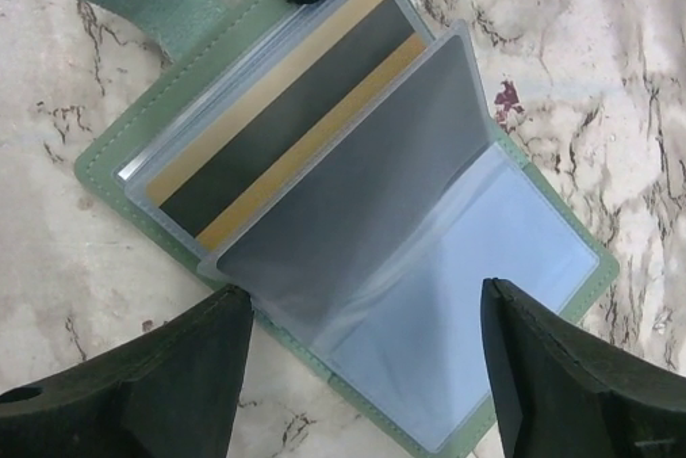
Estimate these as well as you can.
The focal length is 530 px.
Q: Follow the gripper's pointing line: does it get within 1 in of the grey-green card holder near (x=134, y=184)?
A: No.
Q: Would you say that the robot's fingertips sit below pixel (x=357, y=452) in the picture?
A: No.
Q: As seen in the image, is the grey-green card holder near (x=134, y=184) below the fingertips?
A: No.
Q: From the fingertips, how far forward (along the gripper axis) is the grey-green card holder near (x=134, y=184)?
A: 0.6 in.
